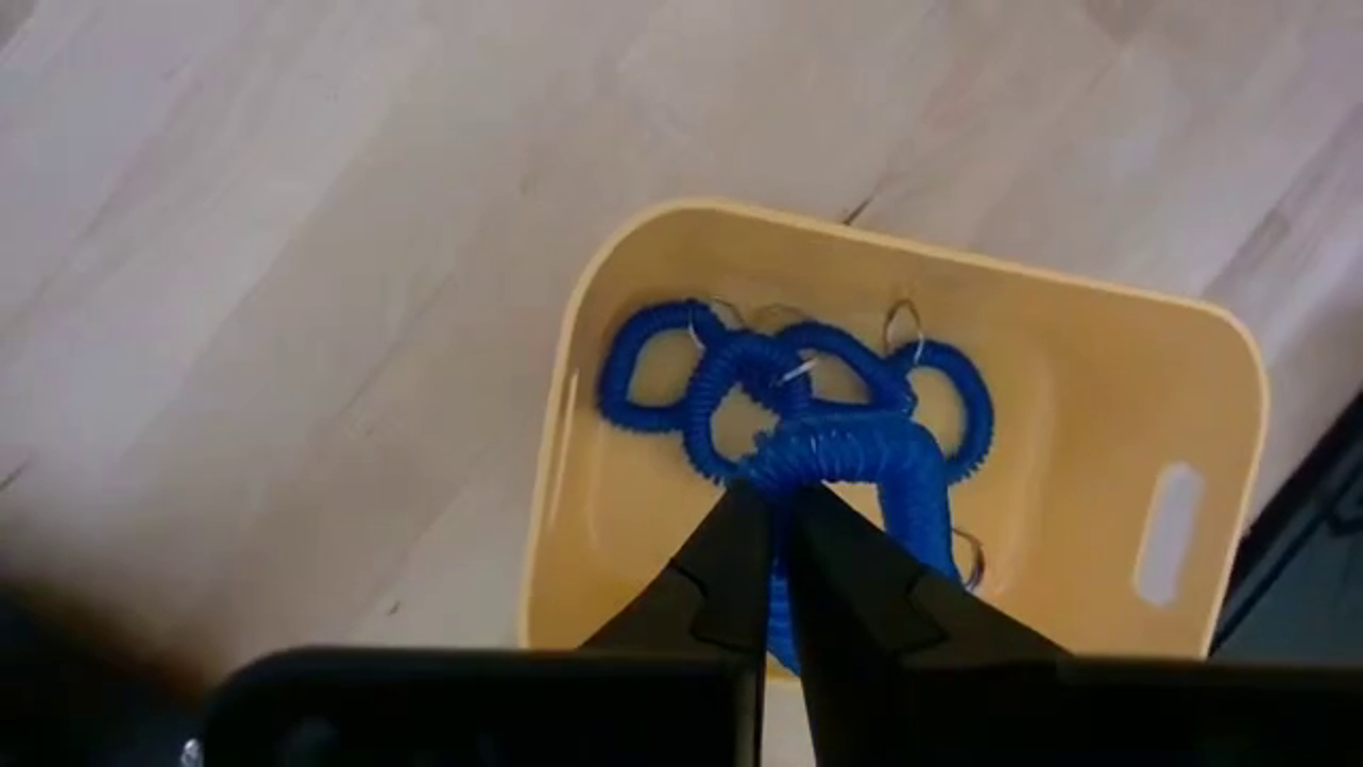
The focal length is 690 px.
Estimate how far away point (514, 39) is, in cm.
22.9
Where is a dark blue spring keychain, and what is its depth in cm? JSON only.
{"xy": [835, 439], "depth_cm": 10.7}
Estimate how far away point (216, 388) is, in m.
0.232
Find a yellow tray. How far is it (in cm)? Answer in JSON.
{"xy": [1099, 503], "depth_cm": 24.8}
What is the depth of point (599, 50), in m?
0.234
